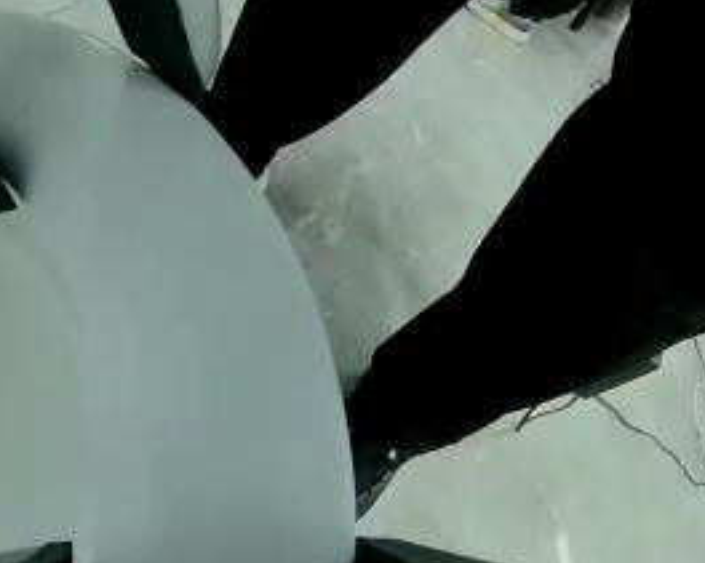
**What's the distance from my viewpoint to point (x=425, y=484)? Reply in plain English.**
From where the picture was taken, point (x=425, y=484) is about 550 mm away.

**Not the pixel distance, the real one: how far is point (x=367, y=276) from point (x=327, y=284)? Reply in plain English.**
A straight line from point (x=367, y=276) to point (x=327, y=284) would be 70 mm long.

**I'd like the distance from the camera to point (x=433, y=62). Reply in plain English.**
The depth of point (x=433, y=62) is 1006 mm.

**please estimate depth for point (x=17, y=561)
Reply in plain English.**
Point (x=17, y=561) appears at a camera distance of 44 mm.

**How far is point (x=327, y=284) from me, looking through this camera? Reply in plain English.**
From the lens, point (x=327, y=284) is about 582 mm away.

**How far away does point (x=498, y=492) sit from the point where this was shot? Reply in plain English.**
Point (x=498, y=492) is at a depth of 600 mm.

